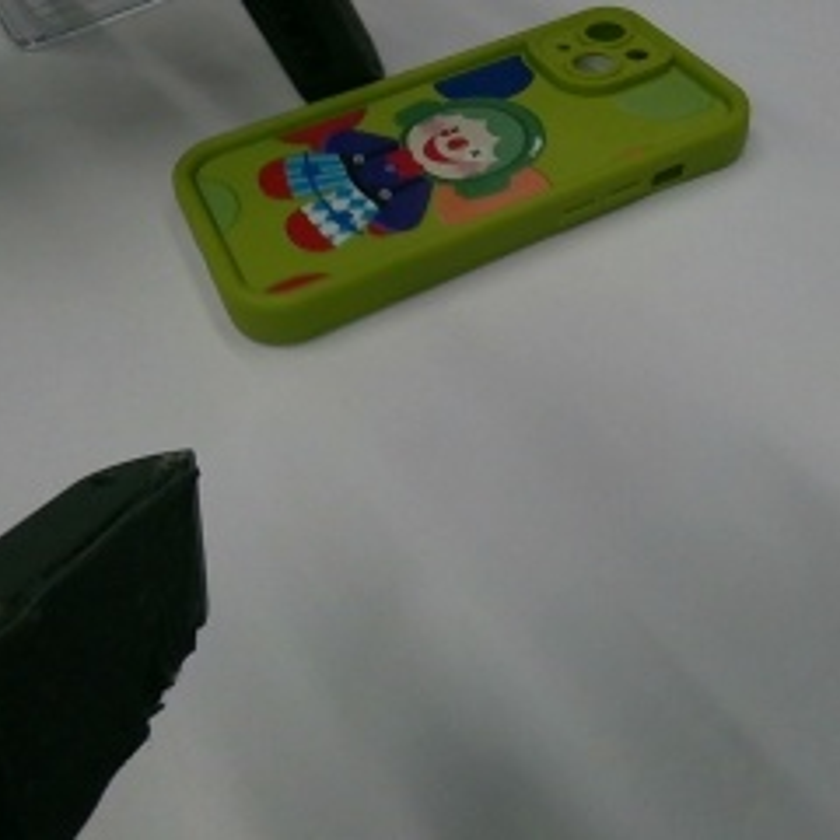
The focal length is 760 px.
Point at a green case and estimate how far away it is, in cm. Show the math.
Location: (351, 201)
Opposite edges: (207, 260), (695, 57)
Span in the image = √((695 - 207)² + (260 - 57)²) = 529 px
Real span ≈ 14.8 cm
Distance = focal length × real span / span in the image = 760 × 14.8 / 529 = 21.3 cm
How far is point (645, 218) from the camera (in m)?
0.202
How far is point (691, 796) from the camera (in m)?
0.121
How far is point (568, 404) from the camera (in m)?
0.168
